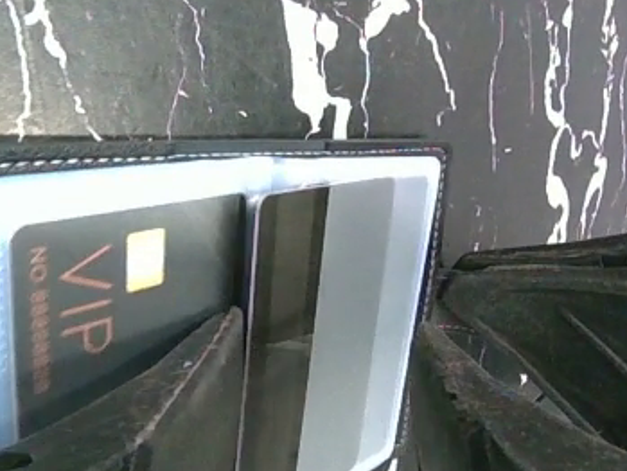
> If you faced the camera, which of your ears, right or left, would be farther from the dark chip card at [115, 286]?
Left.
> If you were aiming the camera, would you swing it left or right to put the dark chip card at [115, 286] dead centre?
Left.
